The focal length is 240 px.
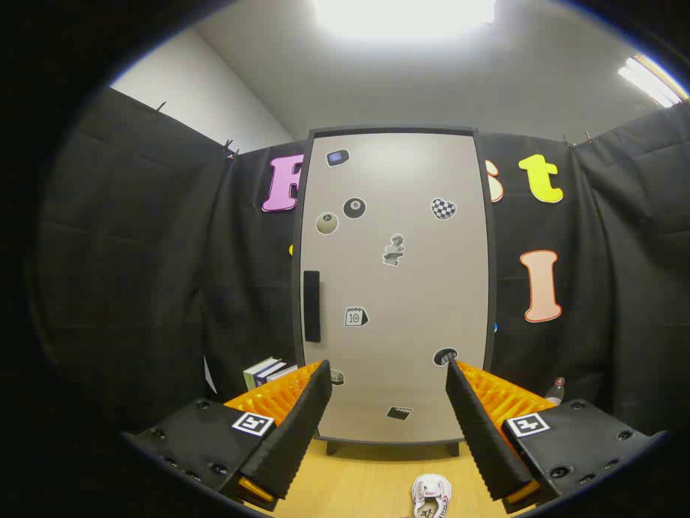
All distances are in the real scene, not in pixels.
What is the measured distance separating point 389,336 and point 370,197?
1.005ft

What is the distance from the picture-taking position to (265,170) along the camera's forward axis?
111.8 centimetres

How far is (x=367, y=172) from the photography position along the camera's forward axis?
1.551 ft

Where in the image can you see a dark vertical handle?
[312, 306]

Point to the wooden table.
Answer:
(360, 489)

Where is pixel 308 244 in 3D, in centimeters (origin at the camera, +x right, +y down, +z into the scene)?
(-7.2, -3.2, 47.9)

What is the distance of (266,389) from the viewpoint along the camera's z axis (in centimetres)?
10.5

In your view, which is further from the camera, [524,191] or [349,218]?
[524,191]

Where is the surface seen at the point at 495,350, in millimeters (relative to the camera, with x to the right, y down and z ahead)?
(590, 429, 787)

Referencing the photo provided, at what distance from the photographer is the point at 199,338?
0.940 meters

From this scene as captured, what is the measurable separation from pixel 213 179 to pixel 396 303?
1.129m

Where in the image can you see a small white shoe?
(431, 498)

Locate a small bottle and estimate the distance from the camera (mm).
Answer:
(555,390), 515 mm

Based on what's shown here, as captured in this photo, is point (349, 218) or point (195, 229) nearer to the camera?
point (349, 218)

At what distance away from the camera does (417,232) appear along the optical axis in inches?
17.16

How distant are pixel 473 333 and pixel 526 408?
14.84 inches

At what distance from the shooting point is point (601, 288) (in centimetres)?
51.4

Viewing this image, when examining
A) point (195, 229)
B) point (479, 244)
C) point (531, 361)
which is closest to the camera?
point (479, 244)

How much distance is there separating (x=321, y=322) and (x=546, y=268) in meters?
0.879

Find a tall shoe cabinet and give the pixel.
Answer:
(397, 287)

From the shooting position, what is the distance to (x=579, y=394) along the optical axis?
1.541 feet

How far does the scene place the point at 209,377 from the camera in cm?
91.3
